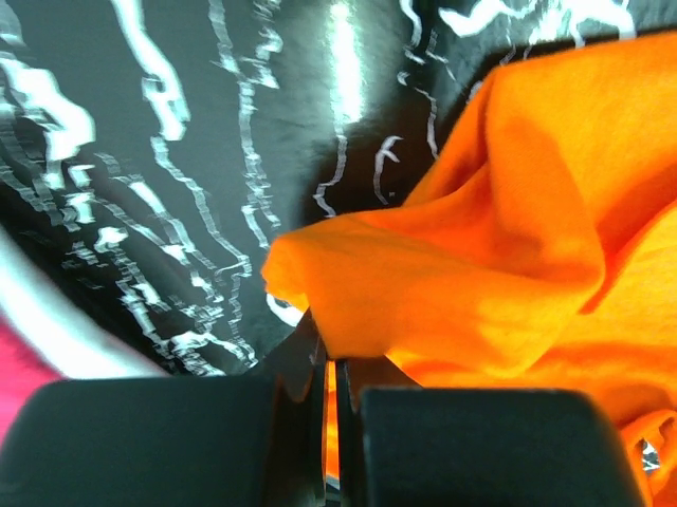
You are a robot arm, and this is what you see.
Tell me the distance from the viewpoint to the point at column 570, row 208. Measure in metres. 0.113 metres.
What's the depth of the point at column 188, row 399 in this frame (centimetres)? 3.4 centimetres.
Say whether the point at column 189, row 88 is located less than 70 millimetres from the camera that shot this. Nope.
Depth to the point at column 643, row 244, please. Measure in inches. 5.4 inches.
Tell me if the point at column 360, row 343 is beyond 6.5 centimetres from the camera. Yep.
